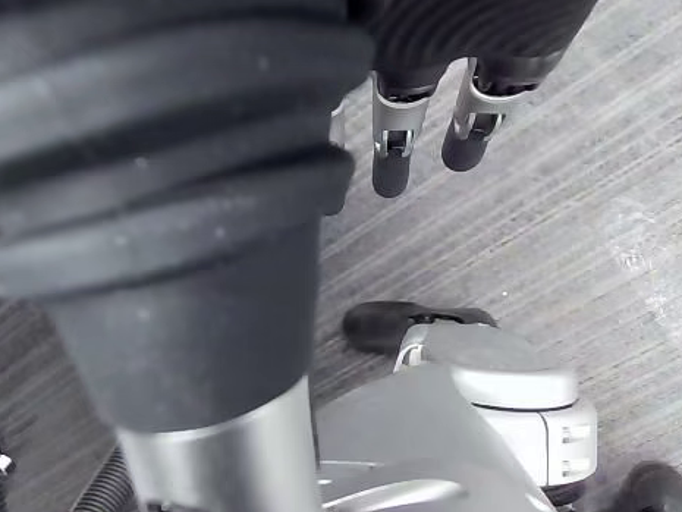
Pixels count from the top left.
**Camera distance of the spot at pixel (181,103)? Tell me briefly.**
Looks like 1.9 inches.

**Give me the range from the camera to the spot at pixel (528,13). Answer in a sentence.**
The camera is 3.7 inches from the spot at pixel (528,13).

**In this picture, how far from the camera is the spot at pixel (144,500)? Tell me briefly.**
Maybe 3.1 inches.

